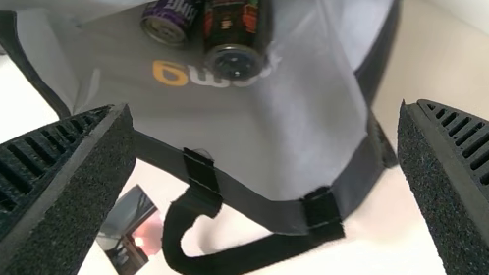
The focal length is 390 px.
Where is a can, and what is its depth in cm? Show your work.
Location: (238, 12)
Opposite edges: (203, 31), (270, 31)
Size in the image = 270 − 203 = 67 px
Physical size ≈ 7.1 cm
Distance = focal length × physical size ÷ size in the image = 390 × 7.1 ÷ 67 = 41.3 cm
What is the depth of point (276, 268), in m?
0.336
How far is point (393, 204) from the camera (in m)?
0.351
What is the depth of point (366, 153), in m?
0.242
